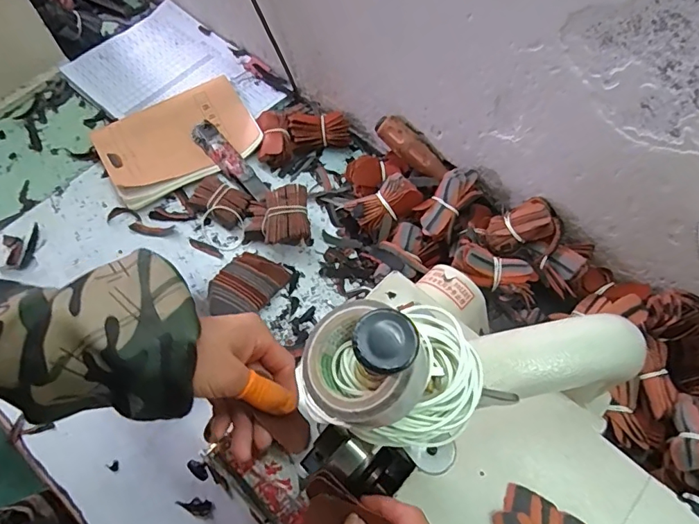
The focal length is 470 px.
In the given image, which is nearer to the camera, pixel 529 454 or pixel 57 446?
pixel 529 454

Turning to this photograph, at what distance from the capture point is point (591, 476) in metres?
0.349

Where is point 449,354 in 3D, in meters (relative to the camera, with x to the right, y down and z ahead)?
(0.045, 0.042, 0.213)

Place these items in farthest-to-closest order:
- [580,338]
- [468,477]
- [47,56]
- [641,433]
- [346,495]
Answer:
[47,56]
[641,433]
[468,477]
[346,495]
[580,338]

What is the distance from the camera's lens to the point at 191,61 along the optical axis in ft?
2.350

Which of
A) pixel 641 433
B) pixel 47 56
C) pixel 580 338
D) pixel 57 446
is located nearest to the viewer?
pixel 580 338

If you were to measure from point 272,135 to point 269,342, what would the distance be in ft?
1.199

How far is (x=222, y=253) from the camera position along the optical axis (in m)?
0.592

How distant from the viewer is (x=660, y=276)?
0.466m

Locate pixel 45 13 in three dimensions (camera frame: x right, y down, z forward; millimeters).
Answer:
(-430, -352, 667)

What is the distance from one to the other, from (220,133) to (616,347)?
53.6cm

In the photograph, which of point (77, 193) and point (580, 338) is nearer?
point (580, 338)

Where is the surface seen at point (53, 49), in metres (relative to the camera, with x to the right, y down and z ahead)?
(-0.436, -0.313, 0.695)

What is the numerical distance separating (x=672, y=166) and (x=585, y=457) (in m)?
0.239

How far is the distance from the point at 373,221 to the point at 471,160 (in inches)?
5.17

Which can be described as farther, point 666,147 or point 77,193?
point 77,193

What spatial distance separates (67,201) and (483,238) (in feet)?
1.733

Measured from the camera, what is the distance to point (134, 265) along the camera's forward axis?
0.316 m

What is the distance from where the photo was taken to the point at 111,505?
46.7 cm

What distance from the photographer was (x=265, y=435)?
34.3 cm

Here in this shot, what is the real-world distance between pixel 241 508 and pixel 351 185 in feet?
1.306

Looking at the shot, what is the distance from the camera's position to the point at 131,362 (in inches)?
11.18

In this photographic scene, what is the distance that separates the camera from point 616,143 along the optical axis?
1.298 ft
